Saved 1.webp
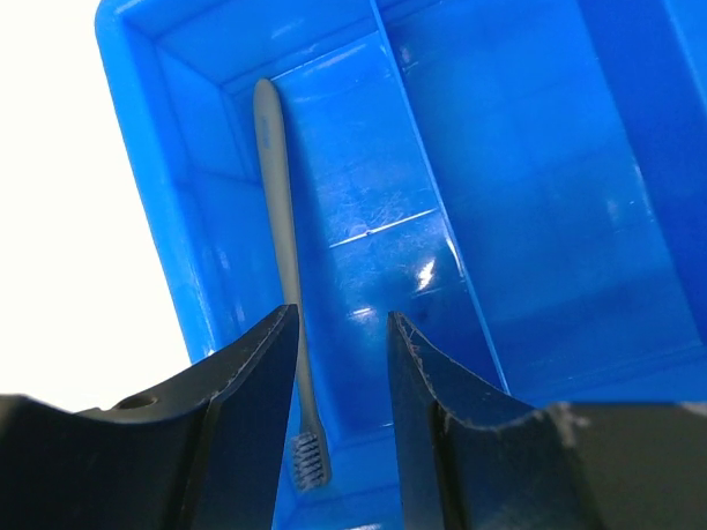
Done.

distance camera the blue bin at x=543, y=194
Depth: 198mm.
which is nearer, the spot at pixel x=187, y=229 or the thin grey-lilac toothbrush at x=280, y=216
Pretty sure it's the spot at pixel x=187, y=229.
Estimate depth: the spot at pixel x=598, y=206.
It's 193mm away.
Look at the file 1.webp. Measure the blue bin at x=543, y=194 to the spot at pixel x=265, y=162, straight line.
The distance is about 125mm.
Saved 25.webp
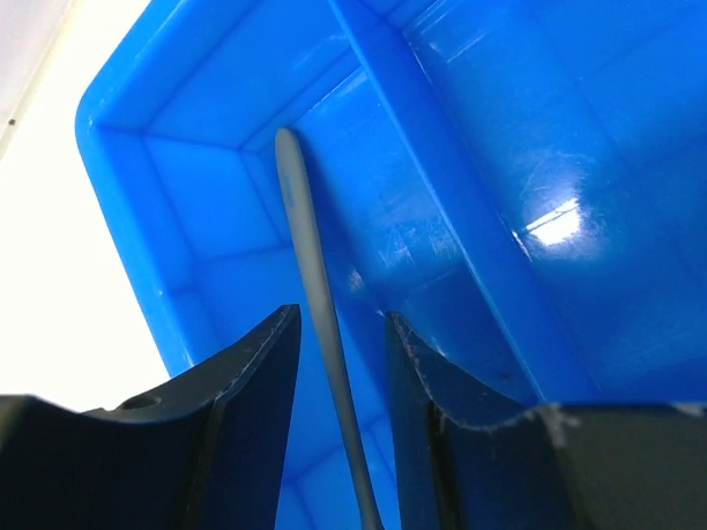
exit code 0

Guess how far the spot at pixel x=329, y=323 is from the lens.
Estimated at 168mm.
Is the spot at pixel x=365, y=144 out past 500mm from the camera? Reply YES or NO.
NO
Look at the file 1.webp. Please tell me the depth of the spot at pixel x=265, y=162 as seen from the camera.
The depth is 209mm.
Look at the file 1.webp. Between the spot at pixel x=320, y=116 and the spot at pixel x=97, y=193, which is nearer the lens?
The closer one is the spot at pixel x=320, y=116.
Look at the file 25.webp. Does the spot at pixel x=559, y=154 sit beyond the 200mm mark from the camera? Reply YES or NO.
NO
